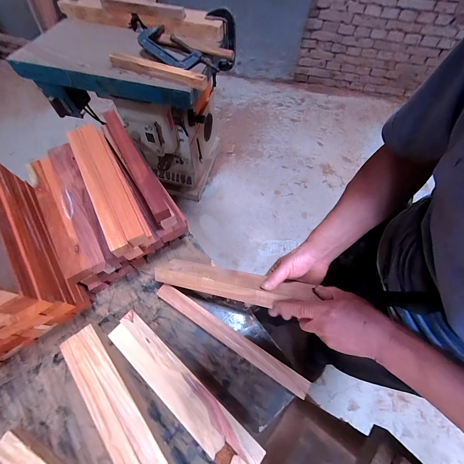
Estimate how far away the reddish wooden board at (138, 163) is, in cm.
47.8
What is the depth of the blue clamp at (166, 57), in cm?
74.1
